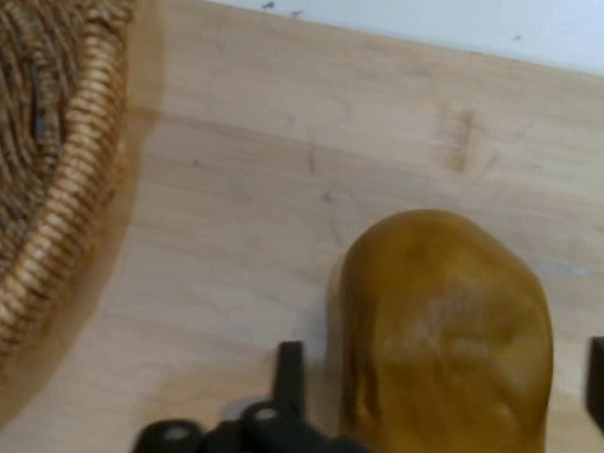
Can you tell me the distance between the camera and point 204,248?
24.4 cm

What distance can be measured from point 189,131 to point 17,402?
0.352 ft

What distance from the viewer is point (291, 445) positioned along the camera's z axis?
12.0 cm

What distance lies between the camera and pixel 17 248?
0.24m

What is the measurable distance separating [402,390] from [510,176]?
0.323ft

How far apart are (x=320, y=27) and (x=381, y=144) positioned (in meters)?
0.05

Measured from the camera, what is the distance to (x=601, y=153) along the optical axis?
0.802ft

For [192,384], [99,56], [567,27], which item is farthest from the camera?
[567,27]

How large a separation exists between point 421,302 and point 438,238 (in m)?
0.02

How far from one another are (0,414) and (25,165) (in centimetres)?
8.4

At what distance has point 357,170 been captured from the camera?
248mm

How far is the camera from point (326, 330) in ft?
0.77

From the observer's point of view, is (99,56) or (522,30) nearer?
(99,56)

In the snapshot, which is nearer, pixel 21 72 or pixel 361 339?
pixel 361 339

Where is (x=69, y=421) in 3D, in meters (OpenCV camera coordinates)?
(-0.075, 0.063, 0.232)

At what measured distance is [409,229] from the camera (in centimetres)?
20.0

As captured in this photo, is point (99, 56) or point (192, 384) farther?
point (192, 384)

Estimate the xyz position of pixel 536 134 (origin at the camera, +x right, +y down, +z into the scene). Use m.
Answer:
(0.081, -0.032, 0.247)

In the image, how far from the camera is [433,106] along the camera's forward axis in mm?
252

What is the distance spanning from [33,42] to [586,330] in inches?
8.32

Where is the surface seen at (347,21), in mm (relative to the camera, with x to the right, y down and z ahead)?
(16, -74, 263)

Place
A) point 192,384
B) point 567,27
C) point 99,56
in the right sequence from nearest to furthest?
point 99,56 < point 192,384 < point 567,27

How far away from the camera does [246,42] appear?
10.35 inches
